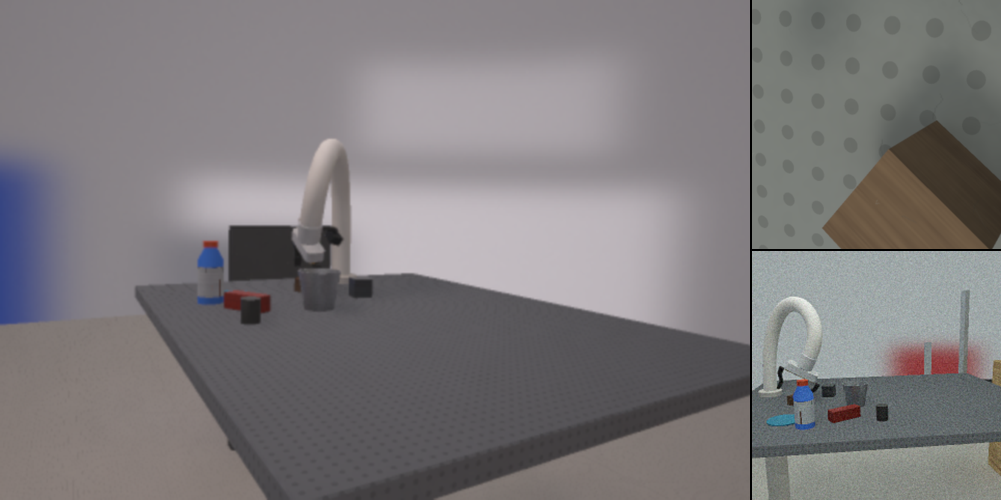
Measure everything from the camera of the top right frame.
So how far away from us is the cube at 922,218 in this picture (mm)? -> 106 mm
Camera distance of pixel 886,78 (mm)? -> 139 mm
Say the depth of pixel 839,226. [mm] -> 119 mm
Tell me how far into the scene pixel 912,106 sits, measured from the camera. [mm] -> 137 mm
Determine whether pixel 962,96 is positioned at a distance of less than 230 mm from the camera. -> Yes
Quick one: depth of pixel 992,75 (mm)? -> 124 mm
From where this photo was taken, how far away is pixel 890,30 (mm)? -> 134 mm
